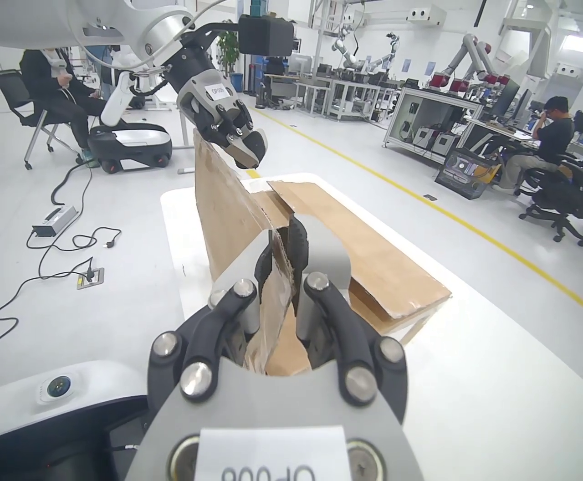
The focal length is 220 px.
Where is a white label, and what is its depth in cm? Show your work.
Pixel: (294, 453)
Edges: (197, 453), (347, 453)
Size in pixels = 347 - 197 = 150 px
Physical size: about 3.4 cm
Distance = focal length * physical size / size in pixels = 220 * 3.4 / 150 = 5.0 cm
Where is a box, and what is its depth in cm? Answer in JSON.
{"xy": [393, 293], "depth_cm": 24.5}
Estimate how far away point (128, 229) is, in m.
1.44
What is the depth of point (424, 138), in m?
2.99
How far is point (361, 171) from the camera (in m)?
2.56
